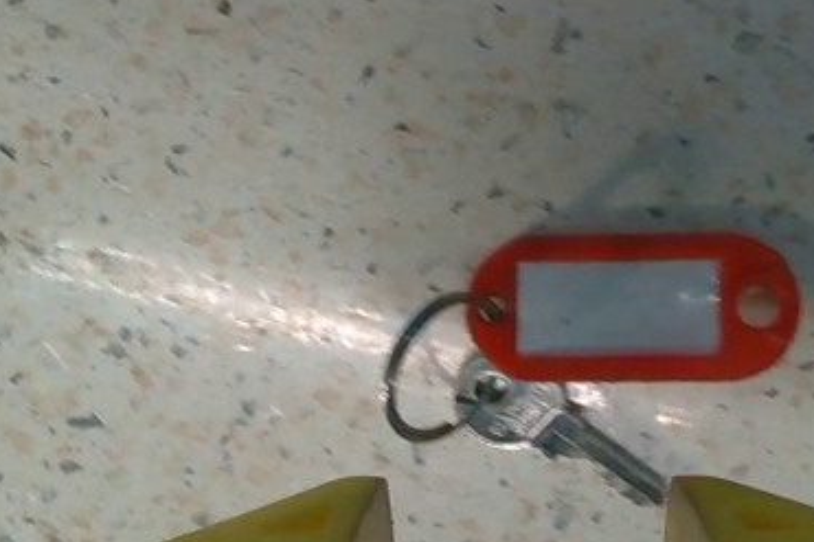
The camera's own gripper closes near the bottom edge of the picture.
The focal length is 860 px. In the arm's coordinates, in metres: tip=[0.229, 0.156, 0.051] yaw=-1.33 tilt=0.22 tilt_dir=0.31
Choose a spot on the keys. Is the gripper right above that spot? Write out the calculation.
Keys: at (635, 308)
Spot straight below the gripper: (532, 373)
Offset right in the picture ≈ 0.015 m
Offset up in the picture ≈ 0.010 m
Picture right, in the arm's axes = (cos(yaw), sin(yaw)) = (cos(-1.33), sin(-1.33)) = (0.238, -0.971)
Picture up, in the arm's axes = (-sin(yaw), cos(yaw)) = (0.971, 0.238)
Move = offset right × picture right + offset up × picture up = 0.015 × (0.238, -0.971) + 0.010 × (0.971, 0.238) = (0.013, -0.012) m
Goal = tip + move = (0.229, 0.156) + (0.013, -0.012) = (0.242, 0.144) m
Length of the move = √(0.013² + (-0.012)²) = 0.018 m
Lined up (within 0.02 m)? 0.018 < 0.02, so yes
